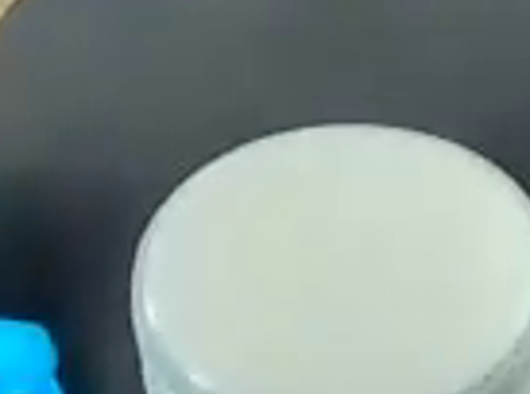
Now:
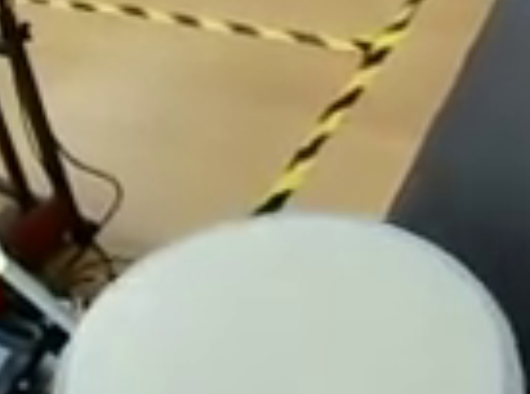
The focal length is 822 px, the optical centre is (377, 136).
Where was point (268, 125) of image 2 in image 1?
out of view
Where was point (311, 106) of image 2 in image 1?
out of view
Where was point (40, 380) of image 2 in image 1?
out of view
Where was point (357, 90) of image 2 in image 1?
hidden
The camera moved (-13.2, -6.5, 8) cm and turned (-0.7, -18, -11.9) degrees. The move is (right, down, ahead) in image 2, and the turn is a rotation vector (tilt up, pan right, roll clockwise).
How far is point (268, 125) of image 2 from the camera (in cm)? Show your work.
Match in image 1: out of view, so can't triangulate
Estimated depth ≈ 175.0 cm
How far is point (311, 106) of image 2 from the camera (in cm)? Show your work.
Match in image 1: out of view, so can't triangulate
Estimated depth ≈ 179.3 cm
